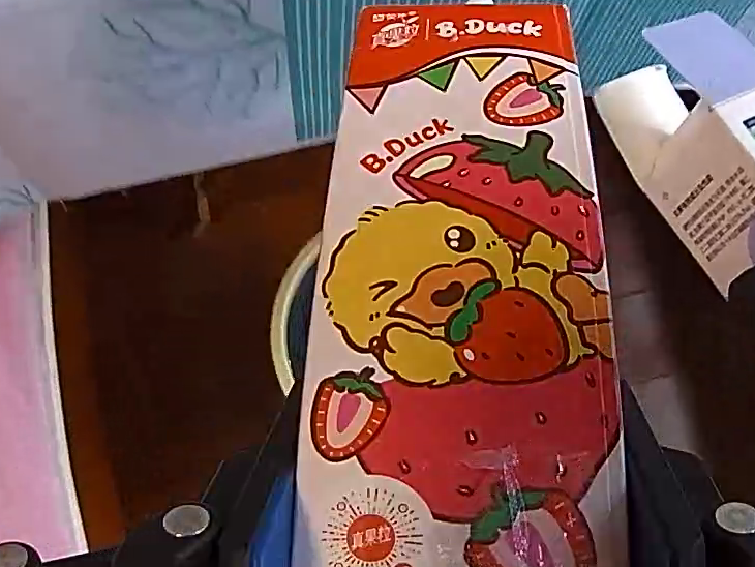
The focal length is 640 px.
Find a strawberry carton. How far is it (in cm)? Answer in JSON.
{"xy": [462, 488], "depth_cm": 9.0}
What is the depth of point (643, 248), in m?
0.91
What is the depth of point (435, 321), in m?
0.10
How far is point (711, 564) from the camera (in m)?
0.07
